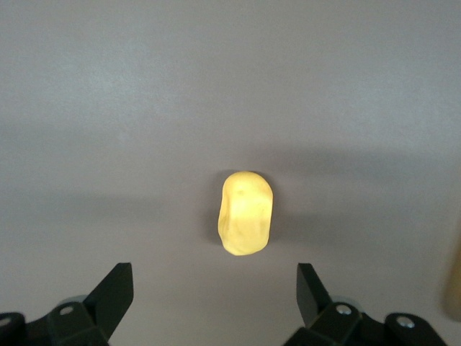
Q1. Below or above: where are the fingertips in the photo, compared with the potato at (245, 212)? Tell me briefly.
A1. The fingertips appear below the potato at (245, 212) in the photo.

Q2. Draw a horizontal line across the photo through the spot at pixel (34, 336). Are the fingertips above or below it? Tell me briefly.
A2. In the photo, the fingertips are above the spot at pixel (34, 336).

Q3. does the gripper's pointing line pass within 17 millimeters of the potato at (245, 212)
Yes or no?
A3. No

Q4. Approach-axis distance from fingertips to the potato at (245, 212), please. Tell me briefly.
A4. It's 127 millimeters.

